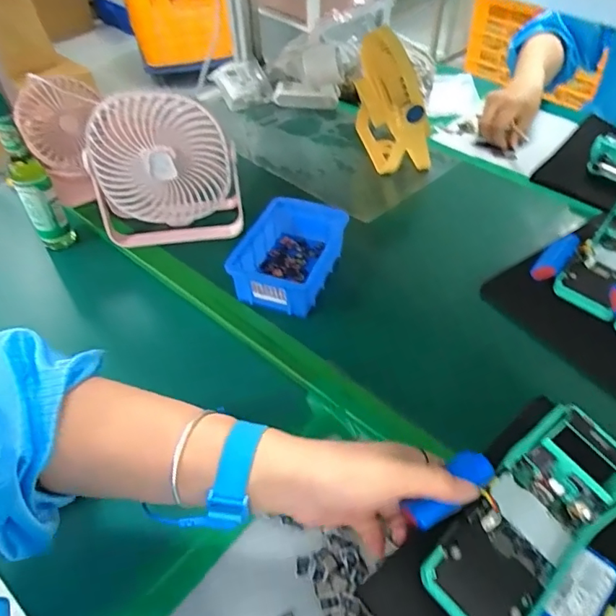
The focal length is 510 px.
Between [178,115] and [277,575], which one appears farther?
[178,115]

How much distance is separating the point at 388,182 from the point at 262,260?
26.7 centimetres

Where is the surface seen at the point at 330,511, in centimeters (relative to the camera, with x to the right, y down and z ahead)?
(1.5, 13.2, 32.3)

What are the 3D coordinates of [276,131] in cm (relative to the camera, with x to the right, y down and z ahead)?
(-4.8, -27.8, 84.2)

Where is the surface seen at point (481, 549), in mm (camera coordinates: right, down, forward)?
(120, 167, 337)

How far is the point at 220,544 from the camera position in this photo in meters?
0.409

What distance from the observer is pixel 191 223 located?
2.188ft

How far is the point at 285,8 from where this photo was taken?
37.23 inches

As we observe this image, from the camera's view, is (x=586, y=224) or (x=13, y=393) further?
(x=586, y=224)

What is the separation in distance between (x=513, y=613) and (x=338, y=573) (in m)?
0.133

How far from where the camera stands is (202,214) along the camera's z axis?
0.669 metres

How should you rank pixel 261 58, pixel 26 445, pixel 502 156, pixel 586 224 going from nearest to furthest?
pixel 26 445
pixel 586 224
pixel 502 156
pixel 261 58

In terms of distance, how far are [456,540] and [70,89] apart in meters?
0.640

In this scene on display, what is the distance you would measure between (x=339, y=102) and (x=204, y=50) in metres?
1.629

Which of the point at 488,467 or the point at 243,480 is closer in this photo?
the point at 243,480

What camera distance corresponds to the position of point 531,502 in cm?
37.0

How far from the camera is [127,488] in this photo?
1.129ft

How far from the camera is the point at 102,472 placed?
33.7cm

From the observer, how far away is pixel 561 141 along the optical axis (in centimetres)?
83.1

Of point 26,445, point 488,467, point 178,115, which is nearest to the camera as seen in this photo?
point 26,445

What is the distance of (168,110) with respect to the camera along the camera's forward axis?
56.0 cm

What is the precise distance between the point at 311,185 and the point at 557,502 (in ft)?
1.808

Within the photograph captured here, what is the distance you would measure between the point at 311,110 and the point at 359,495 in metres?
0.736
